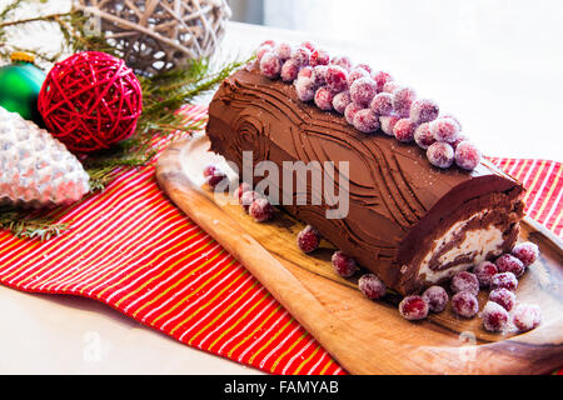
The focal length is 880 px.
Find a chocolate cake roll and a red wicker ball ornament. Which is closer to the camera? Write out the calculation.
Chocolate cake roll: at (379, 190), depth ≈ 58.2 cm
Red wicker ball ornament: at (90, 101), depth ≈ 67.3 cm
Comparison: 58.2 < 67.3
Answer: chocolate cake roll
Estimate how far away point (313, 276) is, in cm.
61.1
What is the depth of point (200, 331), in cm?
56.9
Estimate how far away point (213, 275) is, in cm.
62.5
